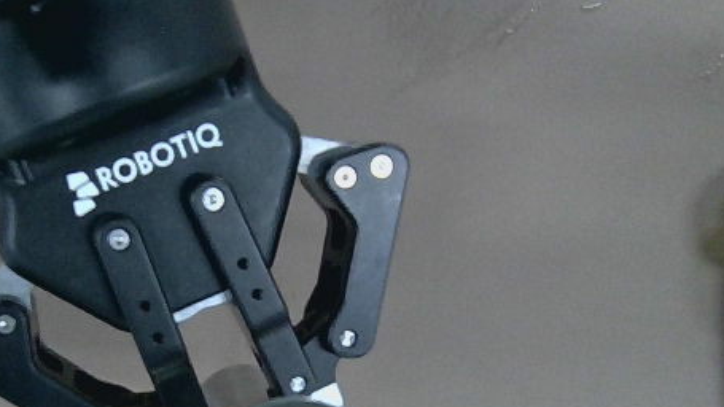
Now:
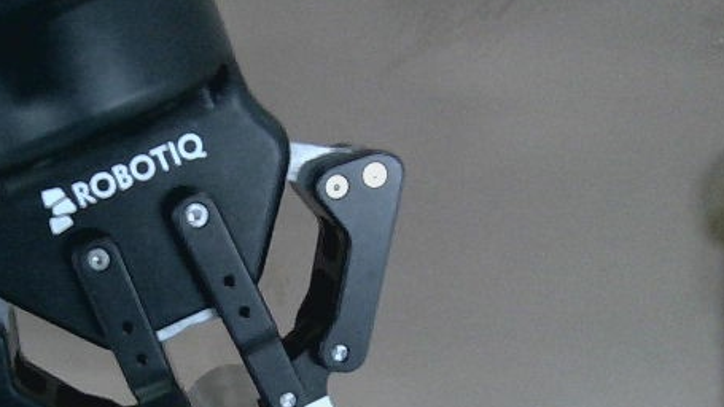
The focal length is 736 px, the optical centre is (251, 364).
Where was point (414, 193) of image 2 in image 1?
[416, 212]
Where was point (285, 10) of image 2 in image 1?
[292, 40]
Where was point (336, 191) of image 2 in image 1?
[345, 181]
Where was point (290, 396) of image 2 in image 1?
[300, 380]
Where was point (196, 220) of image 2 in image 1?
[212, 204]
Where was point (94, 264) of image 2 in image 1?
[115, 244]
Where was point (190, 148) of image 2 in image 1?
[207, 137]
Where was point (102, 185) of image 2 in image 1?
[124, 170]
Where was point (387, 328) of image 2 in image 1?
[390, 342]
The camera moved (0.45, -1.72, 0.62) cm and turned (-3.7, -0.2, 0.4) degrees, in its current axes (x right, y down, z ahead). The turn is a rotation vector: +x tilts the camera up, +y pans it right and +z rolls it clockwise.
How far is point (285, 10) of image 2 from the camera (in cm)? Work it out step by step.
In image 1: (292, 40)
Lens distortion: small
With the camera's turn undone = (292, 40) rotated by (3.7, 0.2, -0.4) degrees = (293, -19)
Shift in y = -19 - 10 = -29 px
Pixels from centre = -19 - 364 = -383 px
Depth = (focal length * move down - pixels from centre * move ahead) / shift = (736 * (-1.72) - (-383) * 0.62) / (-29) = (-1265.92 - (-237.46)) / (-29) = -1028.46 / (-29) = 35.5 cm
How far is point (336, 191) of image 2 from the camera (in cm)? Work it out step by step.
In image 1: (345, 181)
Lens distortion: small
With the camera's turn undone = (345, 181) rotated by (3.7, 0.2, -0.4) degrees = (348, 129)
Shift in y = 129 - 191 = -62 px
Pixels from centre = 129 - 364 = -235 px
Depth = (focal length * move down - pixels from centre * move ahead) / shift = (736 * (-1.72) - (-235) * 0.62) / (-62) = (-1265.92 - (-145.7)) / (-62) = -1120.22 / (-62) = 18.1 cm
